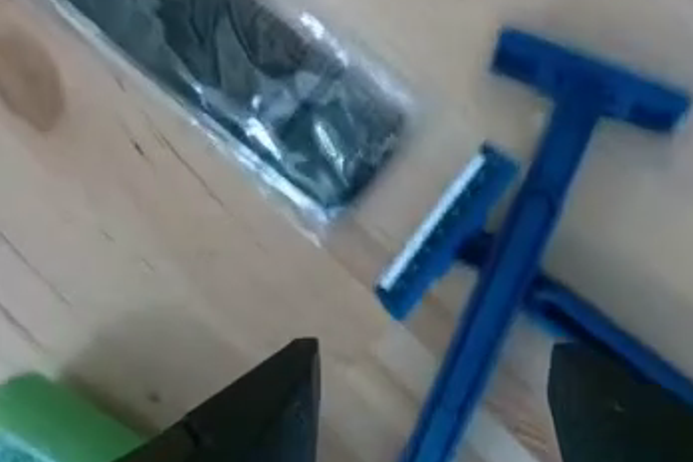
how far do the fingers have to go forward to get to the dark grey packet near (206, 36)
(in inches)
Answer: 2.2 inches
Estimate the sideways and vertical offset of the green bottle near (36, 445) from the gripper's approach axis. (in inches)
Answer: Left: 3.3 inches / down: 1.0 inches
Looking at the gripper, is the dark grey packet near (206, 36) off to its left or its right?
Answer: Left
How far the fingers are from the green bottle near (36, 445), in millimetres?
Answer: 89 millimetres
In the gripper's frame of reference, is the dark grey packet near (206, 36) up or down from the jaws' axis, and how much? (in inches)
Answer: Up: 2.2 inches
